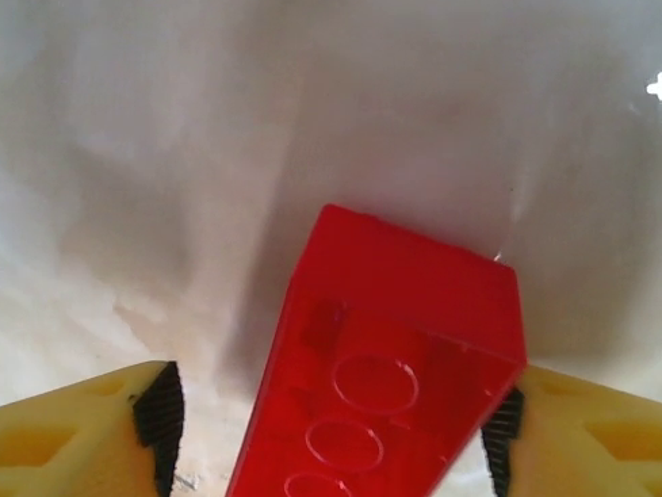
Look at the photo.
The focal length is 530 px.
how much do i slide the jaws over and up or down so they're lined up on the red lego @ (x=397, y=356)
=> right by 0.3 inches, up by 0.8 inches
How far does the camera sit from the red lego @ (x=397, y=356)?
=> 2.8 inches
